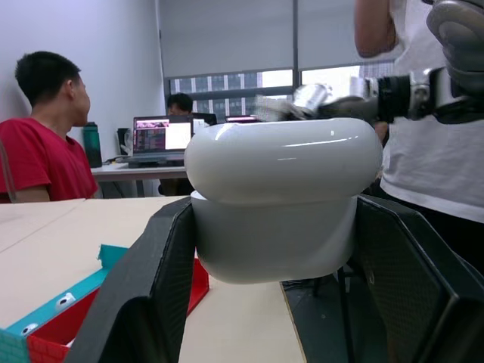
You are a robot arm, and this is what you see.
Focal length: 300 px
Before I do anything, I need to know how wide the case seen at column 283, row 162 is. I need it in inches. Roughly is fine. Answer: 2 inches.
